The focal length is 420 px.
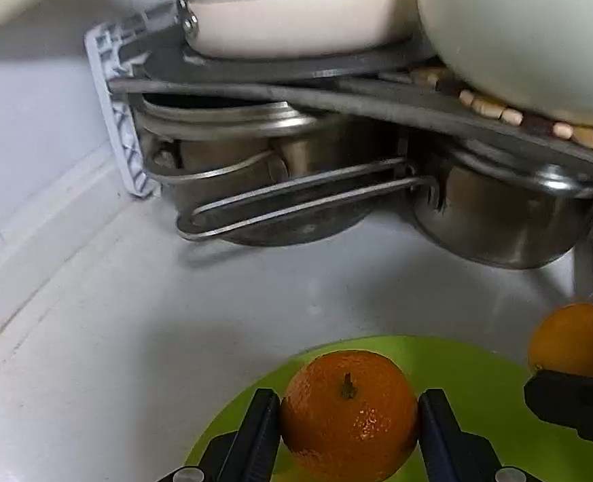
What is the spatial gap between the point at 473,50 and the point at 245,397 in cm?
19.9

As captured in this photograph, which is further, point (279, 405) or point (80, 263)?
point (80, 263)

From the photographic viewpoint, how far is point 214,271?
295 mm

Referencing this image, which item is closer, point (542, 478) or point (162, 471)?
point (542, 478)

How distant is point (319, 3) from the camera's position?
0.210 meters

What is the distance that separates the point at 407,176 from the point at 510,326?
0.117m

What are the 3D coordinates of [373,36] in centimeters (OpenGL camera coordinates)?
(4.2, 12.4, -22.7)

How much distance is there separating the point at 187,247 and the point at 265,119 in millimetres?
132

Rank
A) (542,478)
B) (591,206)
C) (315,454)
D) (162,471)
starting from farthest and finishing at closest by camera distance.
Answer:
1. (591,206)
2. (162,471)
3. (542,478)
4. (315,454)

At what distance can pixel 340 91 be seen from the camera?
208 mm

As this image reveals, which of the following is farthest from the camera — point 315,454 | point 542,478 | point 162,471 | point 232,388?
point 232,388

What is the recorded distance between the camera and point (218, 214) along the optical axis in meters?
0.229

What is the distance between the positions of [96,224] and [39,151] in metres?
0.086

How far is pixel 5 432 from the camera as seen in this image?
0.202 m

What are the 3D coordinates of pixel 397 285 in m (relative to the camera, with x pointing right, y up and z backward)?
(0.067, -0.029, -0.272)

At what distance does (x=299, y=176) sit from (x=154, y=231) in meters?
0.148

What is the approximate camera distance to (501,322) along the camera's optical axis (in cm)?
24.0

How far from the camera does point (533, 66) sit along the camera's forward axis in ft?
0.491

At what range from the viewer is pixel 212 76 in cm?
23.6

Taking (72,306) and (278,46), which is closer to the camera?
(278,46)

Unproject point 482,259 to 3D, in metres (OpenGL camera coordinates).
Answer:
(0.131, -0.011, -0.275)

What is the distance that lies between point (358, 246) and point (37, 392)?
0.821ft

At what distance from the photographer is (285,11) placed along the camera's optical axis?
213 millimetres
